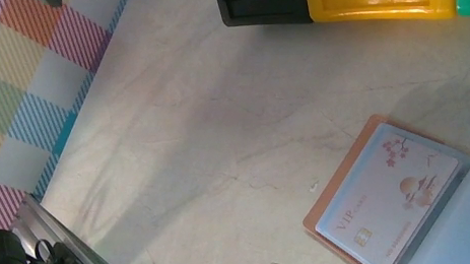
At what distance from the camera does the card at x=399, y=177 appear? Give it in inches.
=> 10.8
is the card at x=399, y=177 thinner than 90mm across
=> Yes
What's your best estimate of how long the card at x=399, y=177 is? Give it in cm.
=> 9.1
